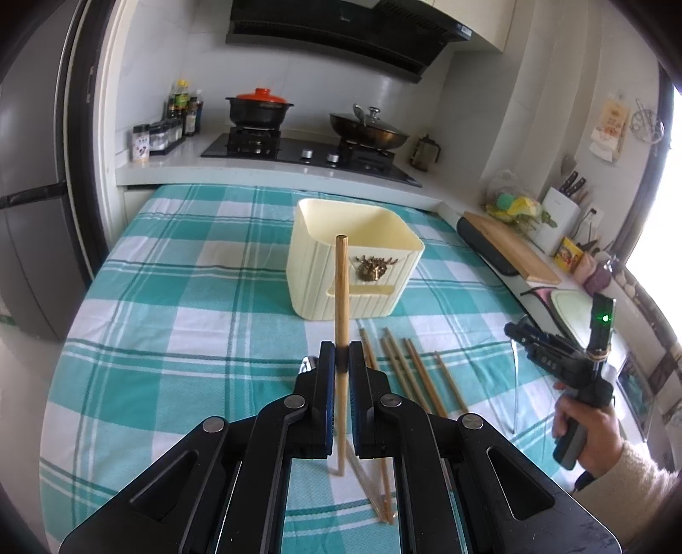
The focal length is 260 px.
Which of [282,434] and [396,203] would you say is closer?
[282,434]

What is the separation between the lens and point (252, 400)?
9.86 inches

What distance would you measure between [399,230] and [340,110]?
988 millimetres

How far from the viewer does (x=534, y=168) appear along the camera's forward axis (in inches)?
31.11

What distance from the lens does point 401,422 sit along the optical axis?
0.07 meters

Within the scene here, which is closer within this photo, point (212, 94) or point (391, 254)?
point (391, 254)

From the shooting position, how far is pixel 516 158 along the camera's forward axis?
2.802 feet

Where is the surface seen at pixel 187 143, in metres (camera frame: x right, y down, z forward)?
(-0.551, -0.507, 0.749)

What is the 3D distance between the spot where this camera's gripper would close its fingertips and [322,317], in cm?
23.1

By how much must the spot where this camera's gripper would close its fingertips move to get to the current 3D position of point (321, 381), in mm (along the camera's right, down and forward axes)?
(-6, 0, -43)

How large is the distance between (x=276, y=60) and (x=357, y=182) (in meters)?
0.76

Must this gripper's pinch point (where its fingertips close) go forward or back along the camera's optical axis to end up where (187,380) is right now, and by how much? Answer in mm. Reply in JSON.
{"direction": "forward", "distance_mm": 112}

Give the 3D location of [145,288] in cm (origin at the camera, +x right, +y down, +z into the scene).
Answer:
(-28.6, 1.0, 31.5)

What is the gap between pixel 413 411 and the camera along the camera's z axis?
70mm

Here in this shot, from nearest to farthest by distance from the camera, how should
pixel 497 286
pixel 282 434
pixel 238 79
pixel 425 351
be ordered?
pixel 282 434 → pixel 425 351 → pixel 497 286 → pixel 238 79

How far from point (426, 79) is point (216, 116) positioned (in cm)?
104.2

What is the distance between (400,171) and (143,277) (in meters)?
0.96

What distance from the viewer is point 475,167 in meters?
0.92

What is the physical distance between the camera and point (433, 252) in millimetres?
623

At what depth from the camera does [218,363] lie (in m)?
0.27

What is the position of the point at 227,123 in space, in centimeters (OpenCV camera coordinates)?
(-50.2, -72.0, 96.1)

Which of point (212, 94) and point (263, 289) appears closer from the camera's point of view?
point (263, 289)

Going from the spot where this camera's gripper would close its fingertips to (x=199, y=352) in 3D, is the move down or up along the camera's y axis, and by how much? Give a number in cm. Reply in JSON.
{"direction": "down", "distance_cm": 4.9}

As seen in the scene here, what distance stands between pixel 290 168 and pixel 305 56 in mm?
695

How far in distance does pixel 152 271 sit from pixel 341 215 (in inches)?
12.56

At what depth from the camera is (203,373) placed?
25.6cm

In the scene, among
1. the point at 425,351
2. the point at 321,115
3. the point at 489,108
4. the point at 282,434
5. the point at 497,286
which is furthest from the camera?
the point at 321,115
